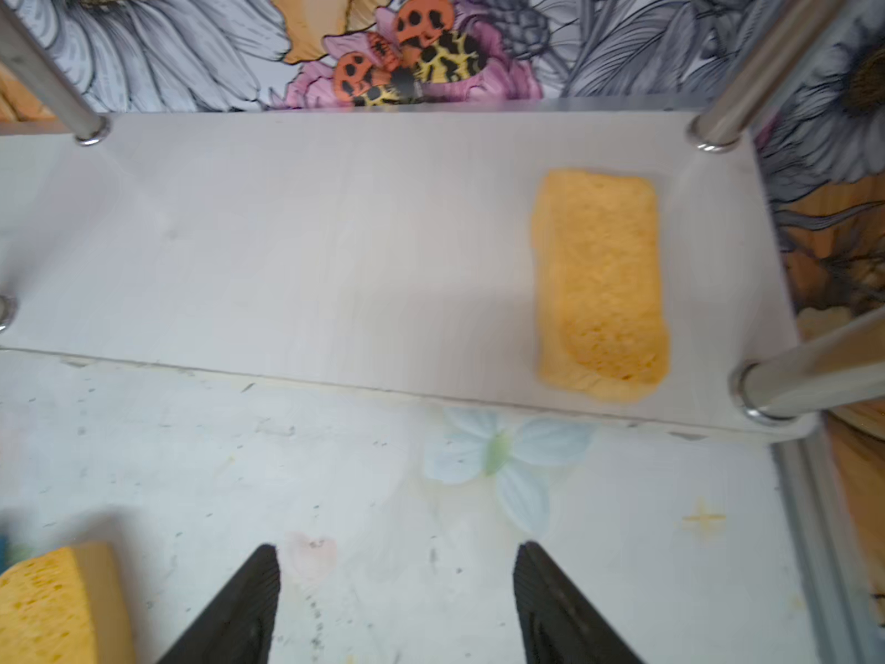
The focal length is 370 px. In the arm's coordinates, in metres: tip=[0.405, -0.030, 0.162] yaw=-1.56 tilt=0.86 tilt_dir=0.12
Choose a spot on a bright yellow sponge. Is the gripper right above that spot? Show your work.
Bright yellow sponge: at (51, 612)
Spot straight below the gripper: (423, 532)
Gap right in the picture ~ -0.217 m
Gap up in the picture ~ -0.038 m
Picture right, in the arm's axes = (cos(yaw), sin(yaw)) = (cos(-1.56), sin(-1.56)) = (0.011, -1.000)
Picture up, in the arm's axes = (-sin(yaw), cos(yaw)) = (1.000, 0.011)
Move = gap right * picture right + gap up * picture up = -0.217 * (0.011, -1.000) + (-0.038) * (1.000, 0.011) = (-0.040, 0.217) m
Goal = tip + move = (0.405, -0.030) + (-0.040, 0.217) = (0.365, 0.187) m
Distance to move = sqrt((-0.040)**2 + 0.217**2) = 0.221 m
Lined up (within 0.02 m)? 0.221 >= 0.02, so no
